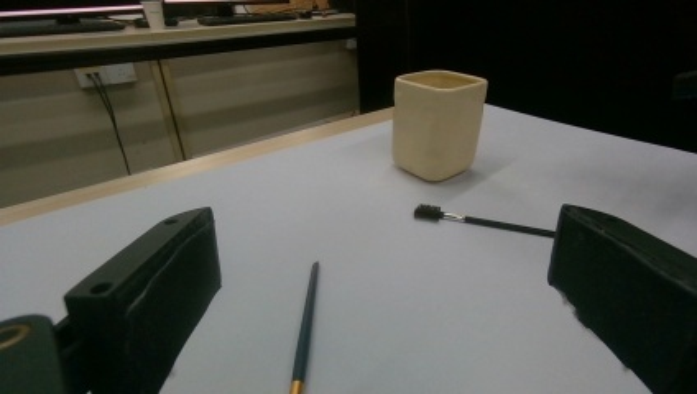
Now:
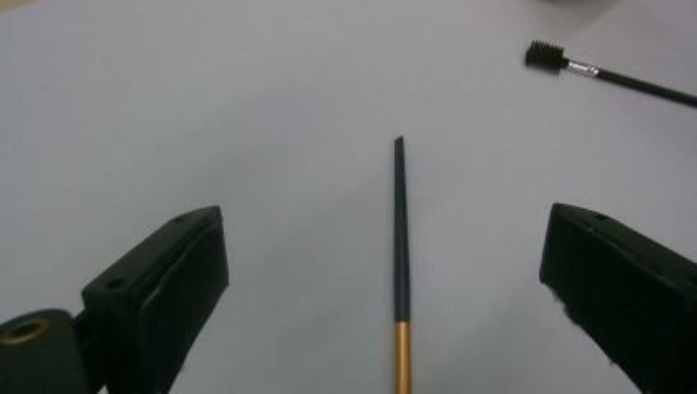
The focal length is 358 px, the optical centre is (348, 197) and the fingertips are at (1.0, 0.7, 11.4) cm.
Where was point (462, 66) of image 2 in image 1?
[368, 222]
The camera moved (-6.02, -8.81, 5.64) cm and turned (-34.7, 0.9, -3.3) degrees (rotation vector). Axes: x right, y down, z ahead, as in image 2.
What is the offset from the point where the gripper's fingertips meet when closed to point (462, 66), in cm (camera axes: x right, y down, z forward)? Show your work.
In image 1: (368, 222)
Lens distortion: small
Corrected for the turn = (368, 222) rotated by (34.7, -0.9, 3.3) degrees = (370, -14)
Shift in x = 370 - 462 = -92 px
Pixels from centre = 370 - 348 = 22 px
Depth = (focal length × move right - pixels from centre × move ahead) / shift = (358 × (-6.02) - 22 × 5.64) / (-92) = (-2155.16 - 124.08) / (-92) = -2279.24 / (-92) = 24.8 cm
Right of the camera = (x - centre x) × depth / focal length = (462 - 348) × 24.8 / 358 = 7.9 cm
Down from the camera = (y - centre y) × depth / focal length = (66 - 197) × 24.8 / 358 = -9.1 cm
Offset = (right, down, depth) - fingertips = (7.9, -9.1, 24.8) - (1.0, 0.7, 11.4) = (6.9, -9.8, 13.4) cm
Would closing now pinch that exact spot? no
